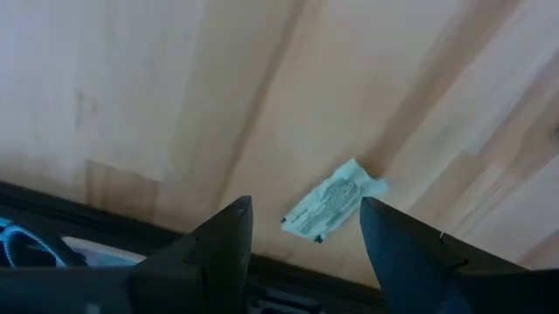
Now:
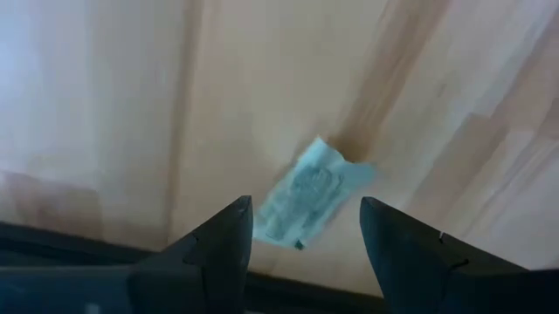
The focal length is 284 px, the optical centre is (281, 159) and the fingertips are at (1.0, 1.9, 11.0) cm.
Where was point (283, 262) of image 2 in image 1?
[301, 252]
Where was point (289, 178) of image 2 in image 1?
[324, 186]
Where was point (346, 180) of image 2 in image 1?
[365, 191]
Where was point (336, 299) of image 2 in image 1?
[341, 286]
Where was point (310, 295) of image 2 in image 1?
[320, 281]
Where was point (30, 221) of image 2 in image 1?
[93, 203]
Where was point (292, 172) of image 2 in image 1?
[326, 182]
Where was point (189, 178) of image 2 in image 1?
[239, 181]
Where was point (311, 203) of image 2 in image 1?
[337, 206]
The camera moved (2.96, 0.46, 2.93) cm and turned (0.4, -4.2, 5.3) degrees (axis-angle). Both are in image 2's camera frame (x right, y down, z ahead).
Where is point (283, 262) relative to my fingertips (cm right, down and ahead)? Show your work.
Match in image 1: (301, 252)
Lens distortion: small
Without the rotation = (301, 252) rotated by (-0.4, 4.2, -5.3) degrees = (331, 252)
Shift in x = 331 - 283 = 48 px
Pixels from centre = 331 - 281 = 50 px
Depth = (focal length × move right - pixels from centre × move ahead) / shift = (284 × 2.96 - 50 × 2.93) / 48 = (840.64 - 146.5) / 48 = 694.14 / 48 = 14.5 cm
Right of the camera = (x - centre x) × depth / focal length = (283 - 281) × 14.5 / 284 = 0.1 cm
Down from the camera = (y - centre y) × depth / focal length = (262 - 159) × 14.5 / 284 = 5.3 cm
Offset = (right, down, depth) - fingertips = (0.1, 5.3, 14.5) - (1.0, 1.9, 11.0) = (-0.9, 3.4, 3.5) cm
Would closing now pinch that exact spot? no
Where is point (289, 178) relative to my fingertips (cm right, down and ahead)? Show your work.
Match in image 1: (324, 186)
Lens distortion: small
Without the rotation = (324, 186) rotated by (-0.4, 4.2, -5.3) degrees = (348, 183)
Shift in x = 348 - 289 = 59 px
Pixels from centre = 348 - 281 = 67 px
Depth = (focal length × move right - pixels from centre × move ahead) / shift = (284 × 2.96 - 67 × 2.93) / 59 = (840.64 - 196.31) / 59 = 644.33 / 59 = 10.9 cm
Right of the camera = (x - centre x) × depth / focal length = (289 - 281) × 10.9 / 284 = 0.3 cm
Down from the camera = (y - centre y) × depth / focal length = (178 - 159) × 10.9 / 284 = 0.7 cm
Offset = (right, down, depth) - fingertips = (0.3, 0.7, 10.9) - (1.0, 1.9, 11.0) = (-0.7, -1.2, -0.1) cm
Would closing now pinch that exact spot? maybe
